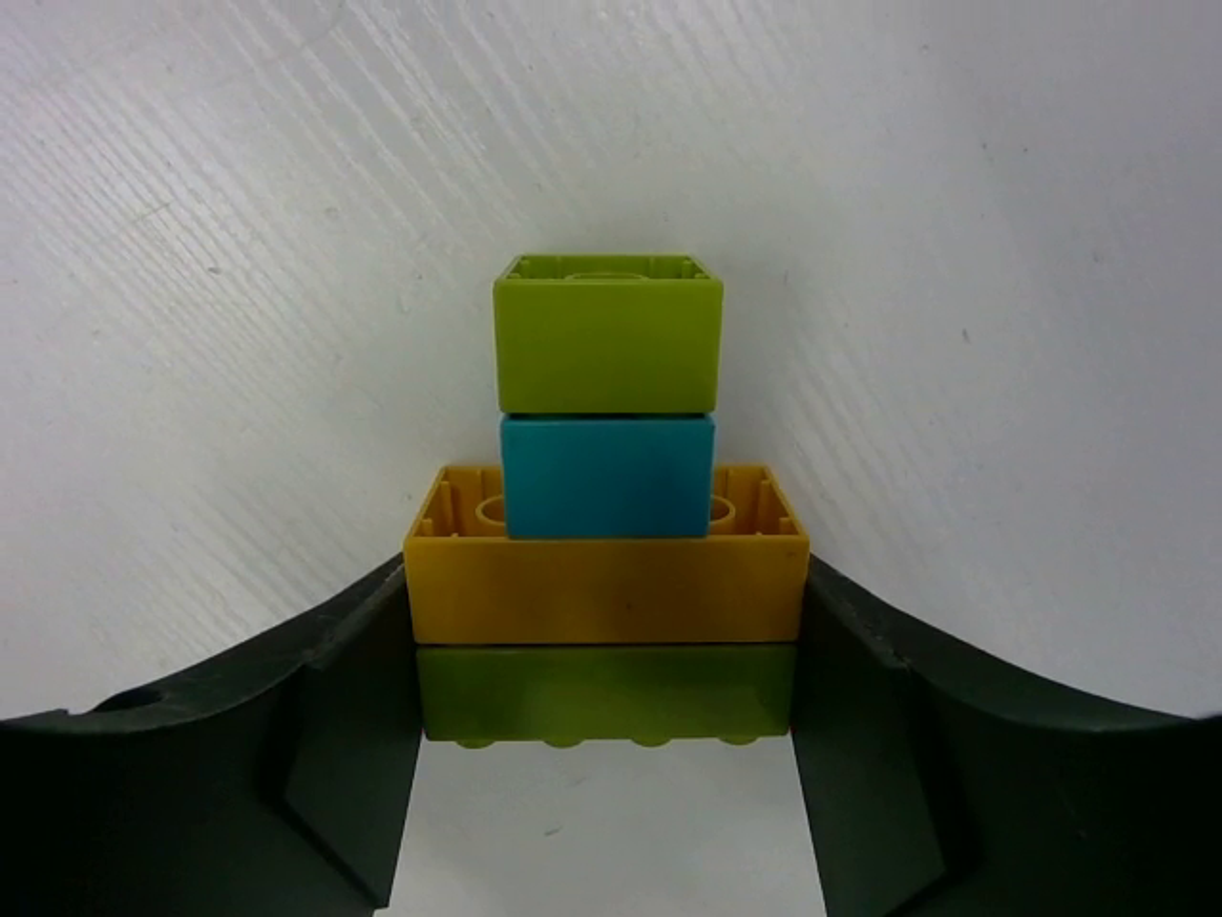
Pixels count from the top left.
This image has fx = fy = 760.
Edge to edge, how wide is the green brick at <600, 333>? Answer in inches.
1.2 inches.
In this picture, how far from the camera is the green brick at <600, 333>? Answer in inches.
4.1 inches.
